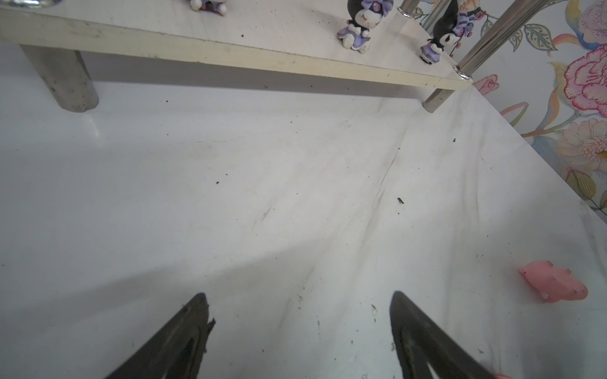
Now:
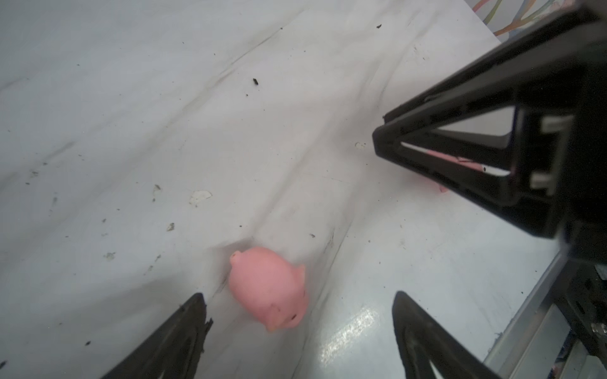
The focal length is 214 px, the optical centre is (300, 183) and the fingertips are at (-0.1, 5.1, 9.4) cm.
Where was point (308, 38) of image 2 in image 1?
[416, 156]
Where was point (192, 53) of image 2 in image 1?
[356, 177]
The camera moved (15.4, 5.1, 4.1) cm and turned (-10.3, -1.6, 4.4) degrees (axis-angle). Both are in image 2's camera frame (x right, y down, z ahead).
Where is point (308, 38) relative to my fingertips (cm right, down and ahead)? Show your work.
Same point in image 1: (416, 156)
Lens distortion: small
With the camera's turn undone = (416, 156) rotated by (10.3, 1.6, -4.4) degrees = (425, 105)
Shift in x = 425 - 308 = 117 px
Pixels from centre = 425 - 300 = 125 px
Depth = (focal length * move right - pixels from centre * move ahead) / shift = (214 * 15.4 - 125 * 4.1) / 117 = (3295.6 - 512.5) / 117 = 2783.1 / 117 = 23.8 cm
Right of the camera ≈ 0.8 cm
Down from the camera ≈ -15.1 cm
Offset = (right, down, depth) - fingertips = (0.8, -15.1, 23.8) - (-0.1, 5.1, 9.4) = (0.9, -20.2, 14.4) cm
If I closed now, would that point be between the fingertips? no
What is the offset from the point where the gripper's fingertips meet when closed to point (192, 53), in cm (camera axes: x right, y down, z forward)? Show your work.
Same point in image 1: (356, 177)
Lens distortion: small
With the camera's turn undone = (356, 177) rotated by (10.3, 1.6, -4.4) degrees = (362, 133)
Shift in x = 362 - 192 = 170 px
Pixels from centre = 362 - 300 = 62 px
Depth = (focal length * move right - pixels from centre * move ahead) / shift = (214 * 15.4 - 62 * 4.1) / 170 = (3295.6 - 254.2) / 170 = 3041.4 / 170 = 17.9 cm
Right of the camera ≈ -9.1 cm
Down from the camera ≈ -10.2 cm
Offset = (right, down, depth) - fingertips = (-9.1, -10.2, 17.9) - (-0.1, 5.1, 9.4) = (-9.0, -15.3, 8.5) cm
If I closed now, would that point be between the fingertips? no
